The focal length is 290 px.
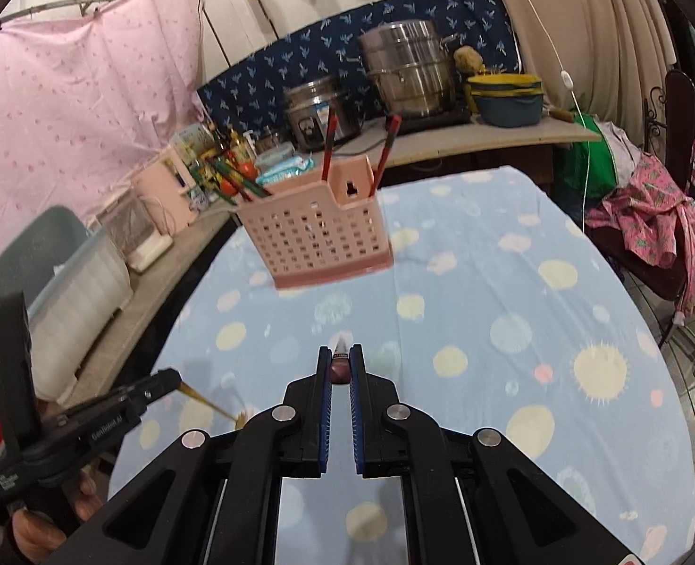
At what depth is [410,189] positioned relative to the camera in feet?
1.866

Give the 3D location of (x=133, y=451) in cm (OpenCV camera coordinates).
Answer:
(-30.0, 23.8, 27.7)

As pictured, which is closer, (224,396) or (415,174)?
(224,396)

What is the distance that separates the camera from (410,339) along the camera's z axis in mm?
300

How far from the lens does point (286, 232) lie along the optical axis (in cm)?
37.7

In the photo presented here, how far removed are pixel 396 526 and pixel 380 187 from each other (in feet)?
2.585

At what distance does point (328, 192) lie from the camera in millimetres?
337

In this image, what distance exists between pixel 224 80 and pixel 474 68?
3.538 feet

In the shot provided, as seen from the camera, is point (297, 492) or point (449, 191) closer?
point (297, 492)

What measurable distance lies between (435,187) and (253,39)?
1.224 meters

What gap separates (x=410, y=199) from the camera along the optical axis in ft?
1.754

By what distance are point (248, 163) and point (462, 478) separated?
1148 millimetres

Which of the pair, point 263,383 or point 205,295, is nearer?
point 263,383

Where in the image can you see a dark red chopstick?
(341, 368)

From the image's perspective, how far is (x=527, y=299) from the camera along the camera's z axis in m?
0.281

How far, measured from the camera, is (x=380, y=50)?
2.184ft

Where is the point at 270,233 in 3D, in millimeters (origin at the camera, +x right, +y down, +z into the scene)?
(-103, -65, 381)

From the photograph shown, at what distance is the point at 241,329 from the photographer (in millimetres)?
400
